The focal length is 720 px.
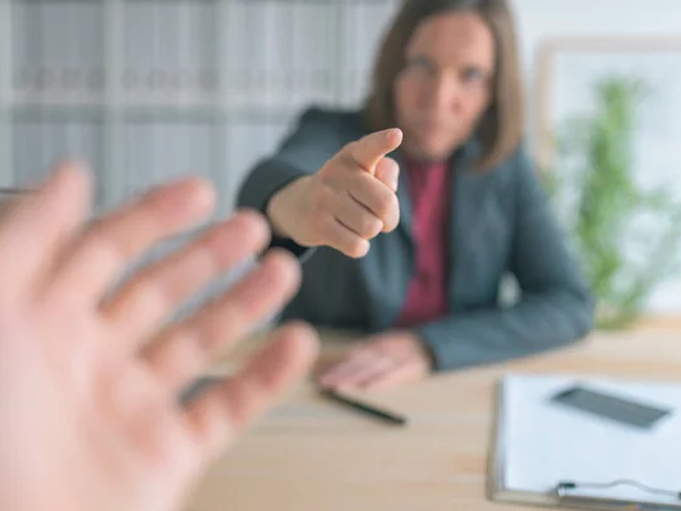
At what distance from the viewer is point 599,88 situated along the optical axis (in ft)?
7.48

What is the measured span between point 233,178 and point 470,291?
4.02ft

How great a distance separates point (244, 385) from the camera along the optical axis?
1.18 feet

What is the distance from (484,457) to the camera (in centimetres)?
70

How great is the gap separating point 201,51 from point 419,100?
1304 mm

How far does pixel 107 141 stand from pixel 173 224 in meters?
2.15

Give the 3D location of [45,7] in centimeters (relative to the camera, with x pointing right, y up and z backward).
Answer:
(-93, 78, -228)

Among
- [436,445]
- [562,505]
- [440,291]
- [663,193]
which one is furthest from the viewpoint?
[663,193]

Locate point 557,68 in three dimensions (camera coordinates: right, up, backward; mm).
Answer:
(735, 633, -2434)

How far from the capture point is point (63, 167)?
318 millimetres

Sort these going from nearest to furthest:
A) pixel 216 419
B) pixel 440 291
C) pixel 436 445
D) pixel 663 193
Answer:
pixel 216 419, pixel 436 445, pixel 440 291, pixel 663 193

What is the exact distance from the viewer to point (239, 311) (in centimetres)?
36

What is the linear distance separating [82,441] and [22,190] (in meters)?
0.12

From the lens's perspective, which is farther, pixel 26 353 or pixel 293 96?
pixel 293 96

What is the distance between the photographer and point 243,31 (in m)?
2.30

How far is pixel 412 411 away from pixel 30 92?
78.1 inches

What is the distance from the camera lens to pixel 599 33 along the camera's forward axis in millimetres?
2424

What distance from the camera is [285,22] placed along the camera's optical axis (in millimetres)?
2278

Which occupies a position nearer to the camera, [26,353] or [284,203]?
[26,353]

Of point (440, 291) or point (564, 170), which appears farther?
point (564, 170)

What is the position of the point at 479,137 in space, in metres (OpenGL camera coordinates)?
(0.26, 0.22, -1.35)

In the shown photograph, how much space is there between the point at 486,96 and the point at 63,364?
110 cm

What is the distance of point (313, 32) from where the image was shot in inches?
89.8
